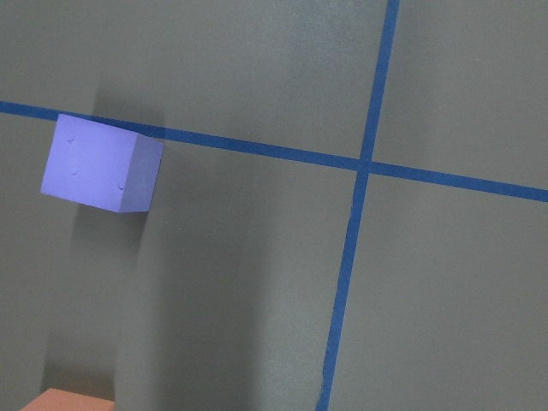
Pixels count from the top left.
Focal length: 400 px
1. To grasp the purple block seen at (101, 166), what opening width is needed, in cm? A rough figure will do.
~8 cm
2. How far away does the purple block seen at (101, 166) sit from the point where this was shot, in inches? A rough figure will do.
~11 in
